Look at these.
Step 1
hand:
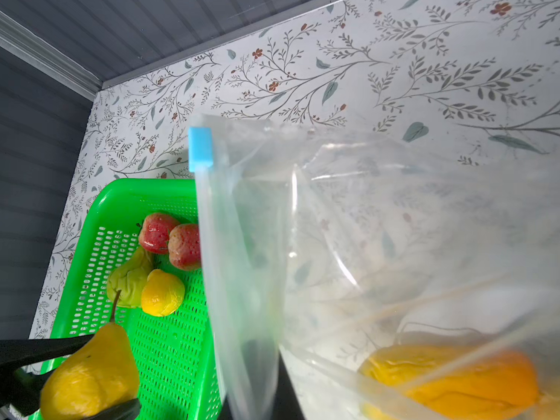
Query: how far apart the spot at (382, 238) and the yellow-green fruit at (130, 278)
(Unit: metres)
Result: Close to 0.326 m.
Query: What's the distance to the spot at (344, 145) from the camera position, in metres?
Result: It's roughly 0.306 m from the lens.
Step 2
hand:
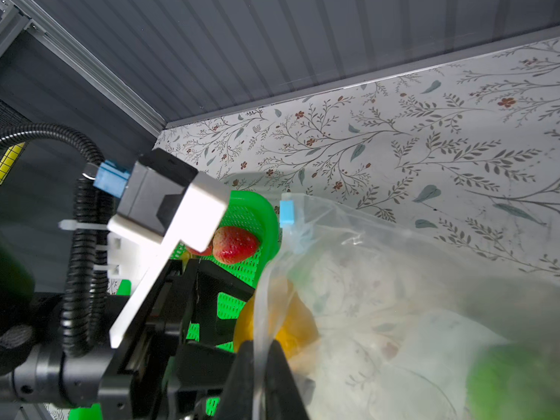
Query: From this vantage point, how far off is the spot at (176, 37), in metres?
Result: Maybe 0.523 m.
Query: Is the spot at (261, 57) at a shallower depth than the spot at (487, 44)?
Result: No.
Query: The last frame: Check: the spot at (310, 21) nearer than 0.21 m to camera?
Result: No.
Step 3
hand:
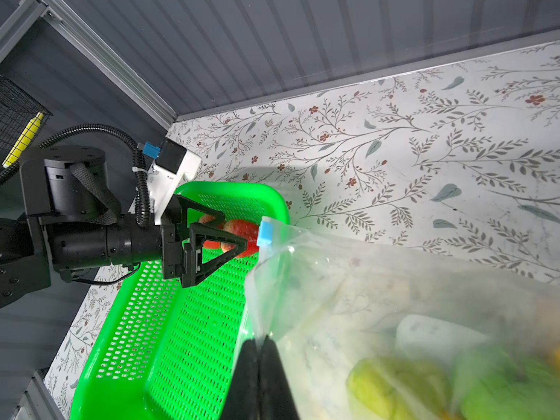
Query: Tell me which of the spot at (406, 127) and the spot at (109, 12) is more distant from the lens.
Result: The spot at (109, 12).
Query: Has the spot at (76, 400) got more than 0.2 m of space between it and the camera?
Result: Yes.
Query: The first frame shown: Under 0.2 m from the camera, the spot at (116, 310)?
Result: No.
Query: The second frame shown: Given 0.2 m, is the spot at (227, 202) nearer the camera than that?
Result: Yes.
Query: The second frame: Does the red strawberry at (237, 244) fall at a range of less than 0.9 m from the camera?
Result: Yes.
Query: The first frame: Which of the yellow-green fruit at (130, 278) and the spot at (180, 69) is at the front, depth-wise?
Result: The yellow-green fruit at (130, 278) is nearer the lens.
